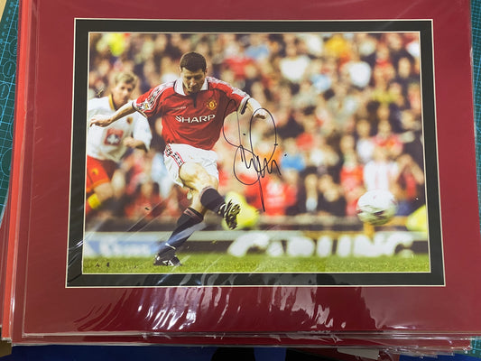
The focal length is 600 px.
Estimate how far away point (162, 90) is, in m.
0.524
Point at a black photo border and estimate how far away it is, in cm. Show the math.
Position in the image: (253, 279)
Opposite edges: (71, 146), (437, 168)
Size in the image = sqrt((437 - 71)^2 + (168 - 146)^2) = 367 px
Real size ≈ 31.8 cm
Distance = focal length * real size / size in the image = 600 * 31.8 / 367 = 52.0 cm
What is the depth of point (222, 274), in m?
0.508
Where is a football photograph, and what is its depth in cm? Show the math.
Position in the image: (254, 154)
Opposite edges: (72, 152), (435, 157)
Size in the image = sqrt((435 - 72)^2 + (157 - 152)^2) = 363 px
Real size ≈ 31.7 cm
Distance = focal length * real size / size in the image = 600 * 31.7 / 363 = 52.4 cm
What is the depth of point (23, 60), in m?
0.525
